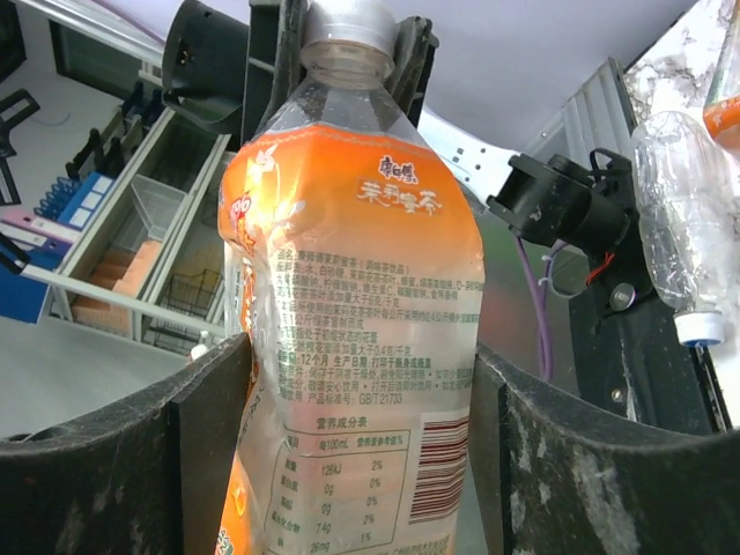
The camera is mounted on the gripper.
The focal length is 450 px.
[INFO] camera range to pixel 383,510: 11.3 cm.
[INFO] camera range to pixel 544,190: 43.8 cm.
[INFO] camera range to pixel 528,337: 58.8 cm.
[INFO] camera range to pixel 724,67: 39.2 cm.
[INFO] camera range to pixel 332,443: 10.7 cm.
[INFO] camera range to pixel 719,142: 38.8 cm.
